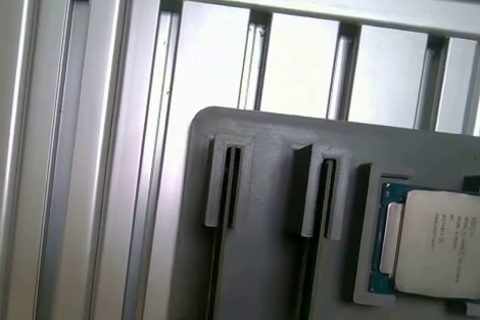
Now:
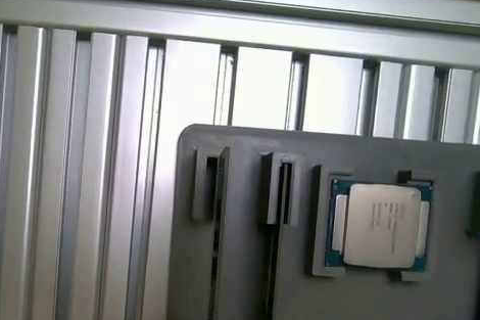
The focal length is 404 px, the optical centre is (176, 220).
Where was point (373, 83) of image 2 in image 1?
[438, 64]
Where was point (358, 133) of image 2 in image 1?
[418, 126]
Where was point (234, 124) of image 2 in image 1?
[262, 108]
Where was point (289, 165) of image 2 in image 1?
[334, 161]
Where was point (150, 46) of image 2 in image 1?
[162, 10]
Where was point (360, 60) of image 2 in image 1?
[424, 35]
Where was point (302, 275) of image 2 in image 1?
[340, 302]
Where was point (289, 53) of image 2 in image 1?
[335, 24]
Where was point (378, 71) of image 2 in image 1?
[445, 49]
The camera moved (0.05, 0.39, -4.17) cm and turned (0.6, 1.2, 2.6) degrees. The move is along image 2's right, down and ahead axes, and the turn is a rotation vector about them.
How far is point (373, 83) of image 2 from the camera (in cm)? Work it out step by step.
Same point in image 1: (438, 64)
Lens distortion: small
With the camera's turn undone = (438, 64) rotated by (-0.6, -1.2, -2.6) degrees = (418, 60)
Disparity in x = 418 - 373 = 45 px
Pixels from centre = 418 - 176 = 242 px
Depth = (focal length × move right - pixels from centre × move ahead) / disparity = (404 × 0.05 - 242 × (-4.17)) / 45 = (20.2 - (-1009.14)) / 45 = 1029.34 / 45 = 22.9 cm
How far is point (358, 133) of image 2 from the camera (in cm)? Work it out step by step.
Same point in image 1: (418, 126)
Lens distortion: small
With the camera's turn undone = (418, 126) rotated by (-0.6, -1.2, -2.6) degrees = (402, 121)
Disparity in x = 402 - 358 = 44 px
Pixels from centre = 402 - 176 = 226 px
Depth = (focal length × move right - pixels from centre × move ahead) / disparity = (404 × 0.05 - 226 × (-4.17)) / 44 = (20.2 - (-942.42)) / 44 = 962.62 / 44 = 21.9 cm
